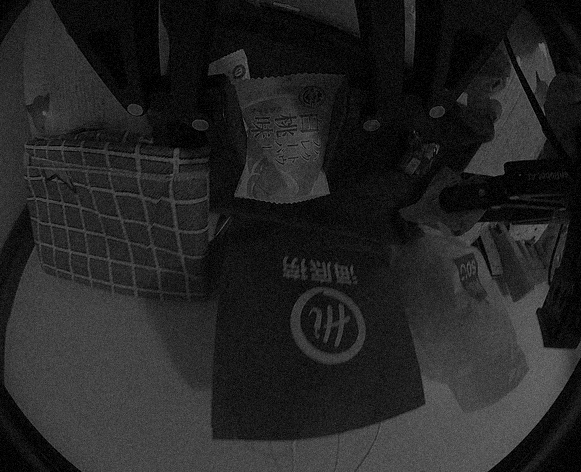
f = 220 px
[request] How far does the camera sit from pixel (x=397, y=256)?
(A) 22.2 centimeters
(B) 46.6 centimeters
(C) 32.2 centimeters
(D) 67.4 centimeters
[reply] (C) 32.2 centimeters
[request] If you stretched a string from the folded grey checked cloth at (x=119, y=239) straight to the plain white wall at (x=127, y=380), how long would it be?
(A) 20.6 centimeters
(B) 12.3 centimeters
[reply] (A) 20.6 centimeters
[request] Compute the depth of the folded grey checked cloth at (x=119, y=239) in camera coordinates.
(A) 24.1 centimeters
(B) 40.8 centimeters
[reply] (A) 24.1 centimeters
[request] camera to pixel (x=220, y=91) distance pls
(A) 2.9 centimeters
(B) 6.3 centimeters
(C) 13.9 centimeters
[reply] (B) 6.3 centimeters
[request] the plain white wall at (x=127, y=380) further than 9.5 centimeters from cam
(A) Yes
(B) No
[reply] (A) Yes
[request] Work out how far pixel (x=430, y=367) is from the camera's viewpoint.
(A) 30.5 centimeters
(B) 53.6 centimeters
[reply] (A) 30.5 centimeters
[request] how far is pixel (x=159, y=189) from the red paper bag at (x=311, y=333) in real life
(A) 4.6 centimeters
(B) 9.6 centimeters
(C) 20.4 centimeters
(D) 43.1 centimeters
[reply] (C) 20.4 centimeters
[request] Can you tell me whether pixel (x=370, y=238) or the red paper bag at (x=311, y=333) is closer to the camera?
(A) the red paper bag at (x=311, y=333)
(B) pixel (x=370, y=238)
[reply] (A) the red paper bag at (x=311, y=333)
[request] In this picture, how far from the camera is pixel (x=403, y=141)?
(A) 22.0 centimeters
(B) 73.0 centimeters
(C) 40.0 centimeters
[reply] (A) 22.0 centimeters
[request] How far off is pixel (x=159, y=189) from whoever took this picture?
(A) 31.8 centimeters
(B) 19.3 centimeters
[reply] (B) 19.3 centimeters
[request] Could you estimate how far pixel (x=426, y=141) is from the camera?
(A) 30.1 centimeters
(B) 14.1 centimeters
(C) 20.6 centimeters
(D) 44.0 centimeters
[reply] (C) 20.6 centimeters
